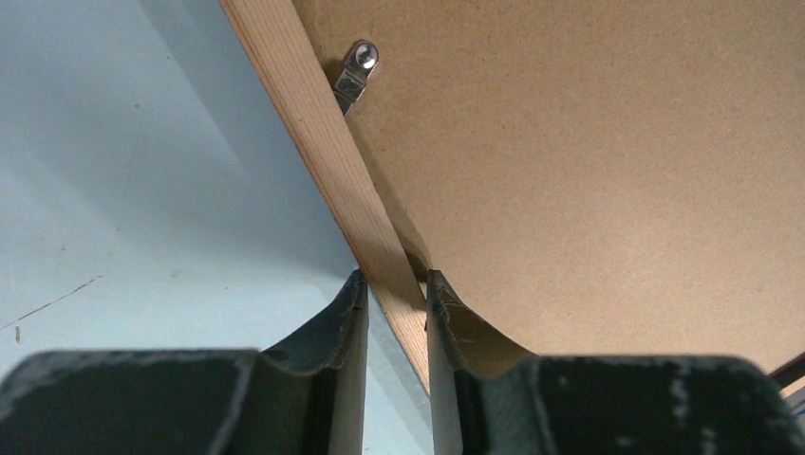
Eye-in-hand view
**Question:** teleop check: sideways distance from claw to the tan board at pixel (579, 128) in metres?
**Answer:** right: 0.065

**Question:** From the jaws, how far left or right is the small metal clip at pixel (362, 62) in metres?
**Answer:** left: 0.011

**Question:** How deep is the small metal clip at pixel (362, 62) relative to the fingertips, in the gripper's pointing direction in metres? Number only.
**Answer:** 0.028

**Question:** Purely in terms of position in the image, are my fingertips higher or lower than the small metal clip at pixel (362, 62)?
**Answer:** lower

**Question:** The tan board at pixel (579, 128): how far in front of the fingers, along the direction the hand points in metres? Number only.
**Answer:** 0.041

